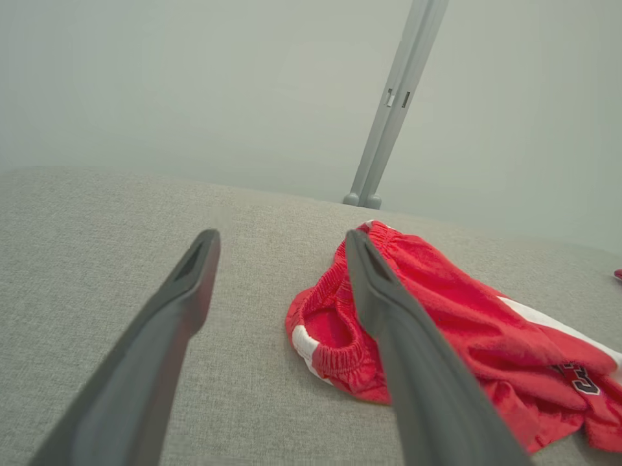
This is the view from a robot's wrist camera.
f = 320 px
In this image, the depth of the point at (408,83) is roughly 67.9 centimeters.
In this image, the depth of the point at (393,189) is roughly 82.0 centimeters.
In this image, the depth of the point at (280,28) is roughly 57.6 centimeters.
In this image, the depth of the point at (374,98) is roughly 68.2 centimeters.
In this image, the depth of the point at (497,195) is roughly 87.7 centimeters.
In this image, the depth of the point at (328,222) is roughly 40.0 centimeters.
